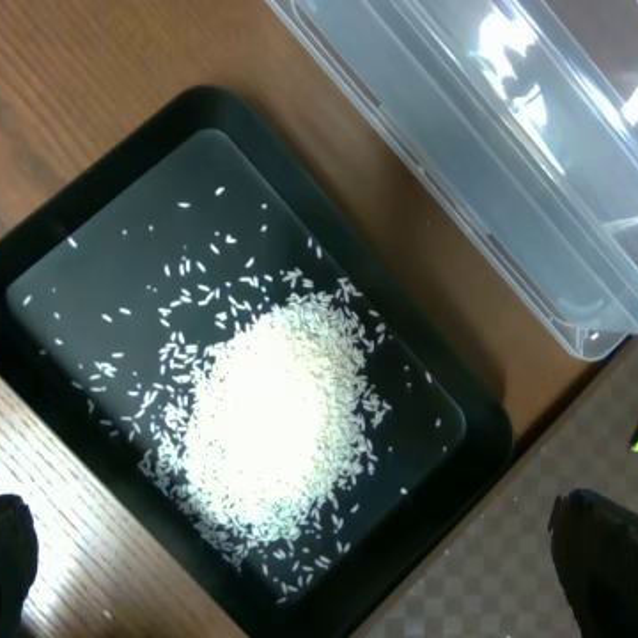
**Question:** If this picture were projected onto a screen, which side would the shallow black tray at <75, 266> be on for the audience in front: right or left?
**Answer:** Left.

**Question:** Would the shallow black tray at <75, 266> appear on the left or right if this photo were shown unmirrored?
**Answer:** Left.

